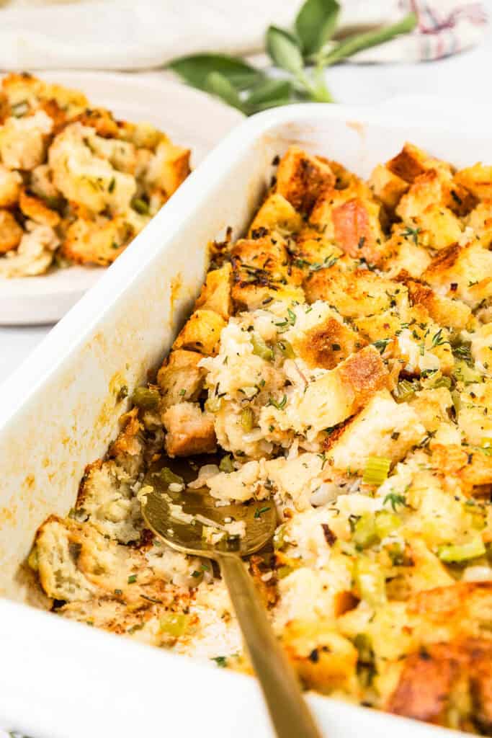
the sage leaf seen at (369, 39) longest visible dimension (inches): 2.4
